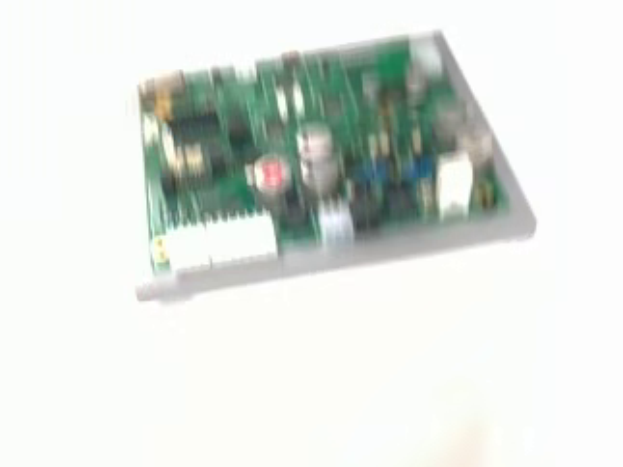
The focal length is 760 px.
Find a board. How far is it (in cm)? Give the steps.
Position in the image: (292, 161)
Endpoints: (145, 187), (491, 129)
Size in the image = sqrt((491 - 145)^2 + (187 - 129)^2) = 351 px
Physical size: about 18.5 cm
Distance = focal length * physical size / size in the image = 760 * 18.5 / 351 = 40.1 cm
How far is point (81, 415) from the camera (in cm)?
48.9
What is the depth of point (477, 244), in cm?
35.7
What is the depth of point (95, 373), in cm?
50.7
